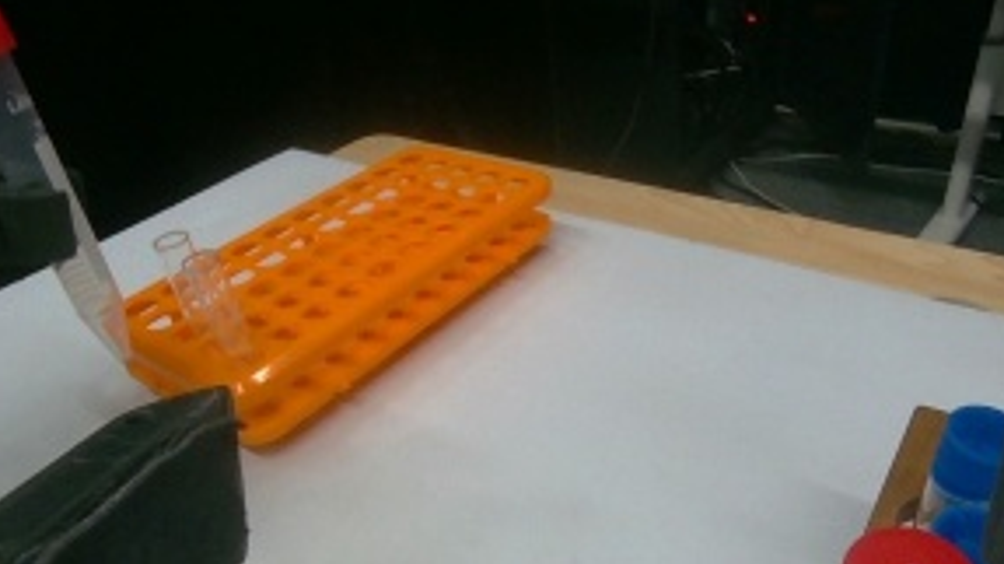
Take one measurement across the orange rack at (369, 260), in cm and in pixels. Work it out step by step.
True size ~ 24.6 cm
Opposite edges: (158, 393), (548, 181)
Size in pixels = sqrt((548 - 158)**2 + (393 - 181)**2) = 444 px
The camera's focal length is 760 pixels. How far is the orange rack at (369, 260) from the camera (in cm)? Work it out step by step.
Depth = focal length * true size / size in pixels = 760 * 24.6 / 444 = 42.1 cm
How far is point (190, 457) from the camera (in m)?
0.074
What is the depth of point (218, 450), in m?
0.079
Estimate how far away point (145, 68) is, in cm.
112.9
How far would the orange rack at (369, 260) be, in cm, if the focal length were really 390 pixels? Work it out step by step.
Depth = focal length * true size / size in pixels = 390 * 24.6 / 444 = 21.6 cm
